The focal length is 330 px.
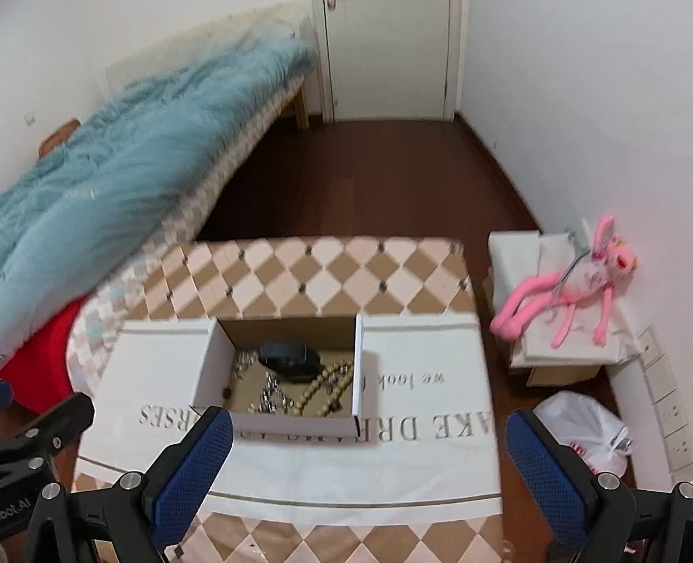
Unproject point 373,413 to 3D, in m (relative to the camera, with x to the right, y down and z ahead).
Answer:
(0.030, 0.150, 0.354)

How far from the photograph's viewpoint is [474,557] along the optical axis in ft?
0.742

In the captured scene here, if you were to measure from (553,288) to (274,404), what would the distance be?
74.8cm

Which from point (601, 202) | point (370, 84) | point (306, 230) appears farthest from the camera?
point (370, 84)

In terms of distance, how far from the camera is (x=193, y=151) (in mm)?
694

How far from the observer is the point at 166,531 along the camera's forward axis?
5.5 cm

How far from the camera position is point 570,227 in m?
0.899

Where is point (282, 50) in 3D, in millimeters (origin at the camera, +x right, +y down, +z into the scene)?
(-339, -1183, 1355)

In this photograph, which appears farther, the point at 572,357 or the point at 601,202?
the point at 601,202

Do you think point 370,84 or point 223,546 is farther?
point 370,84

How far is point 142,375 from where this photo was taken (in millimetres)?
409

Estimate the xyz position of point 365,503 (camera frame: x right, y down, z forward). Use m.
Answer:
(0.017, 0.226, 0.282)

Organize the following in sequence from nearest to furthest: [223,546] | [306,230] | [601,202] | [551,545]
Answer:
[223,546] < [551,545] < [601,202] < [306,230]

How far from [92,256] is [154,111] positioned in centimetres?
113.1

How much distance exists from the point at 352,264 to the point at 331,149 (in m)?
1.513

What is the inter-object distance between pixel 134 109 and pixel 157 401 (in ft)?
5.862

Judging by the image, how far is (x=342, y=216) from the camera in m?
1.355

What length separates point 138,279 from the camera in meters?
0.549

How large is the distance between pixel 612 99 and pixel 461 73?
160.0cm

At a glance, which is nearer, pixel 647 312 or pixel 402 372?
pixel 402 372

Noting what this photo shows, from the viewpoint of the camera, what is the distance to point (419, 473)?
0.300 meters

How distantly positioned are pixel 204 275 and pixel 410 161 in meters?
1.420

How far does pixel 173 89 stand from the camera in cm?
144.5
